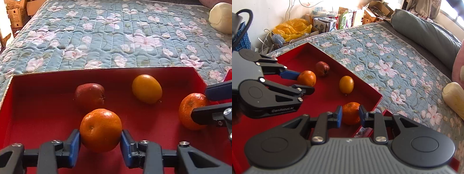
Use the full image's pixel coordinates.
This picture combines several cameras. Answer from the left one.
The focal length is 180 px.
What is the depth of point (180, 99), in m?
0.21
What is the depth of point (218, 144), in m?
0.16
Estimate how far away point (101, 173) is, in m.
0.15
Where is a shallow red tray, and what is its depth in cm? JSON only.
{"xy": [43, 109], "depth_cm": 20.1}
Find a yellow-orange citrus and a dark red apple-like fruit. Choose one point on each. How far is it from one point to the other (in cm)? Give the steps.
Yellow-orange citrus: at (147, 89), depth ≈ 20.1 cm
Dark red apple-like fruit: at (90, 95), depth ≈ 19.0 cm
Gap in the image plane ≈ 6.5 cm
Depth gap = 20.1 − 19.0 = 1.1 cm
Straight-line distance = √(gap in the image plane² + depth gap²) = √(6.5² + 1.1²) = 6.6 cm
